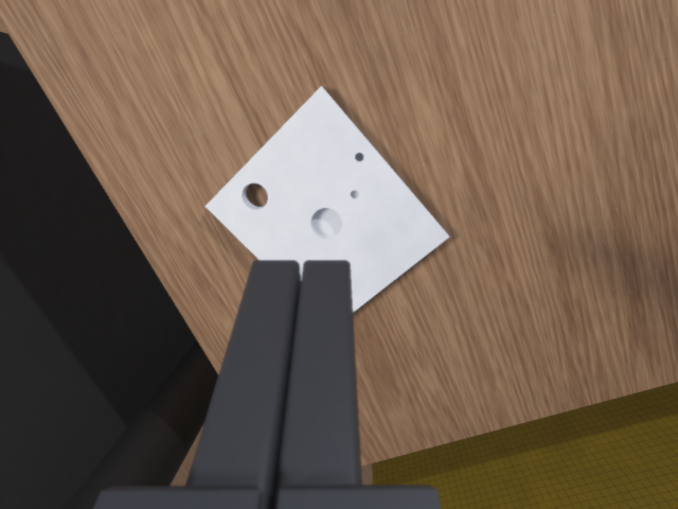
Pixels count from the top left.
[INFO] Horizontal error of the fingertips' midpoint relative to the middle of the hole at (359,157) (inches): 1.2
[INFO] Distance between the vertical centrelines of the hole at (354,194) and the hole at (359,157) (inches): 1.0
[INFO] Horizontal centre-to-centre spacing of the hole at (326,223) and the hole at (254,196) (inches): 2.1
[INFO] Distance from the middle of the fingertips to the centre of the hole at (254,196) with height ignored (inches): 2.3
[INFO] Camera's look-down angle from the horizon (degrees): 71
